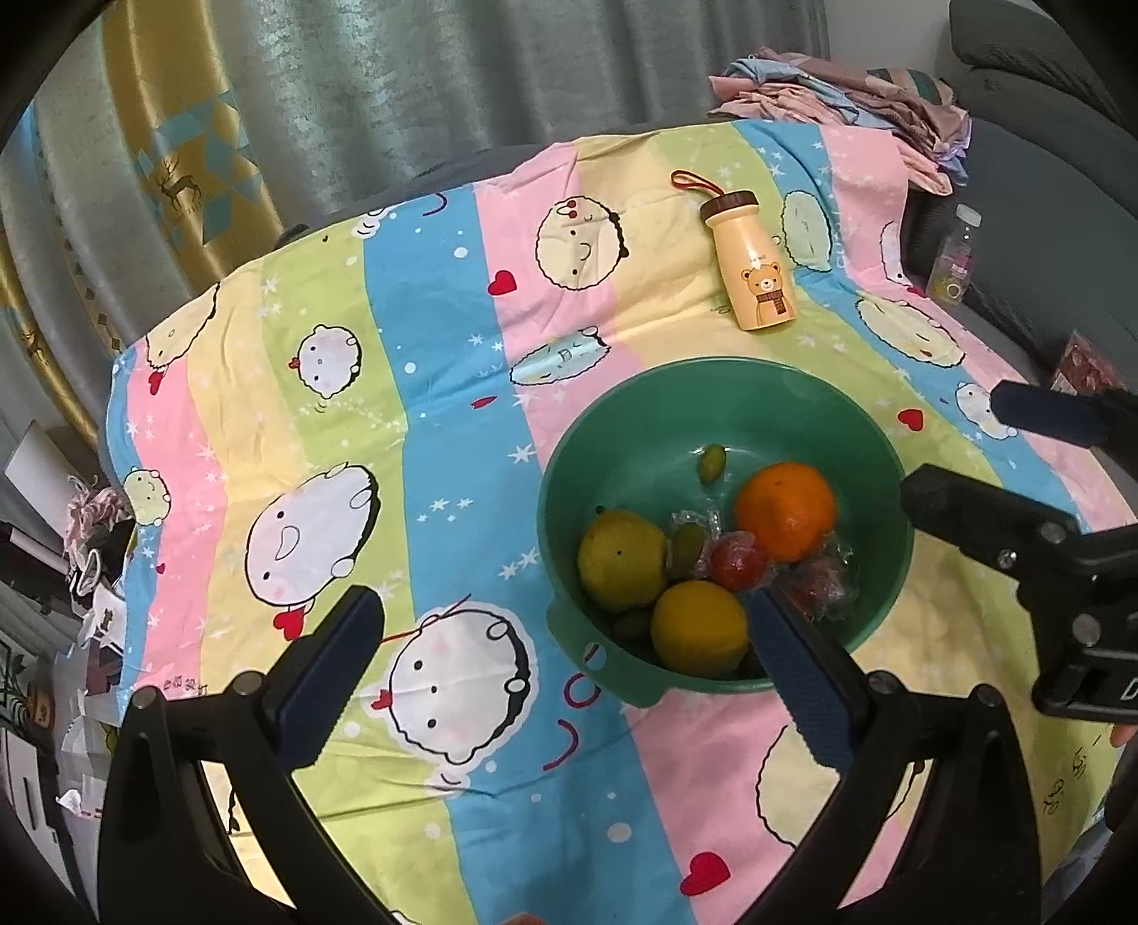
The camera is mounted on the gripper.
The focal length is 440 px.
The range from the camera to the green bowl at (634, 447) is 30 centimetres.
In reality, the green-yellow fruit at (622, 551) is 5 centimetres wide.
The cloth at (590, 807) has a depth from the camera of 18 centimetres.
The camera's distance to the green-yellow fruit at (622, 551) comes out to 23 centimetres.
